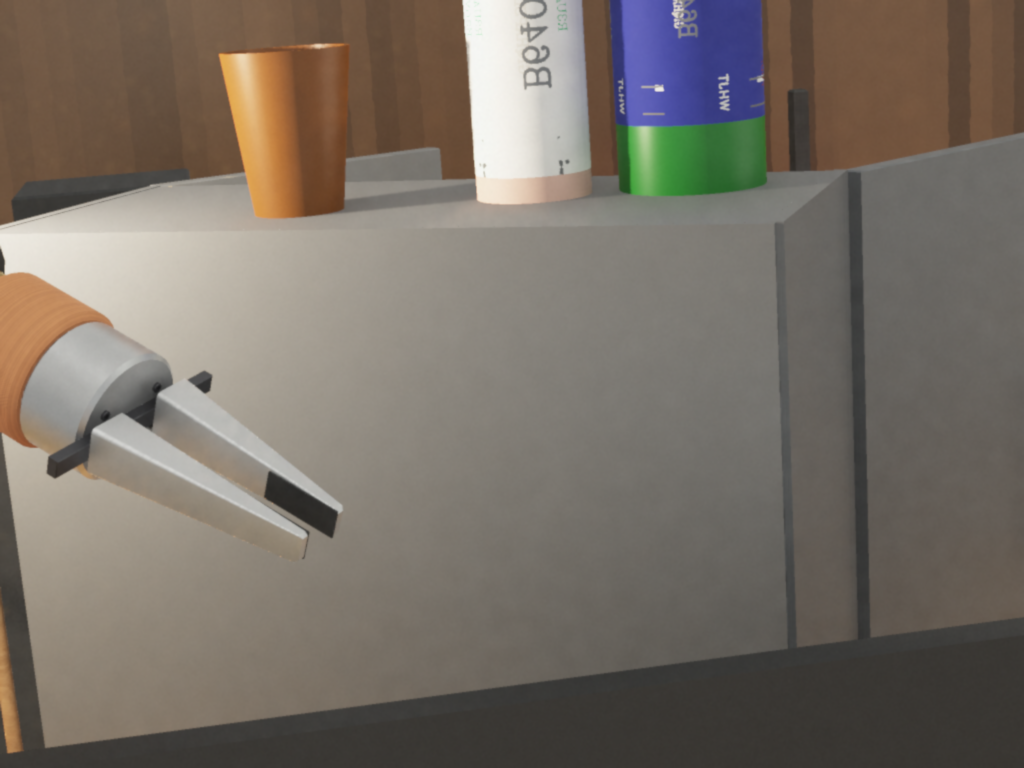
What's the distance from my viewpoint to pixel 914,221? (in cm) Round it. Digits only.
Answer: 112
How distant is pixel 81,719 from the cup at 291,126? (in cm) Round it. Digits only.
Answer: 40
Depth comparison between pixel 271,733 and the cup at 291,126: which is farther?
Answer: cup at 291,126
